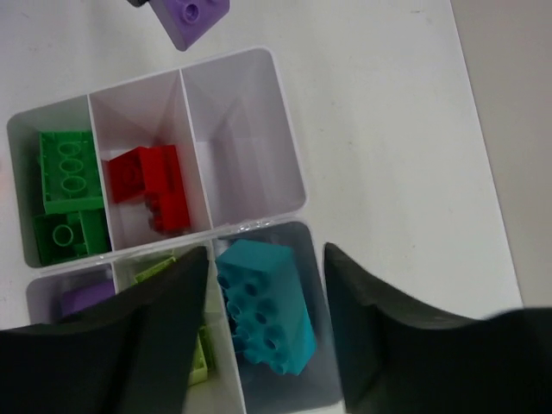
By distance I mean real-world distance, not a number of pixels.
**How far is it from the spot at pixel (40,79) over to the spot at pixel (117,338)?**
0.284m

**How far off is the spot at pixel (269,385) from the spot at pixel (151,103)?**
0.188m

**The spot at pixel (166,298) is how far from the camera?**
0.095m

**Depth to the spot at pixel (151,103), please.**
0.217m

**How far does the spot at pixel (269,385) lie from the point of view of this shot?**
0.199m

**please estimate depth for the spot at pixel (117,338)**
0.066m

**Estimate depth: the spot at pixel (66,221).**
0.210m

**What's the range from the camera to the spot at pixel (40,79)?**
0.267m

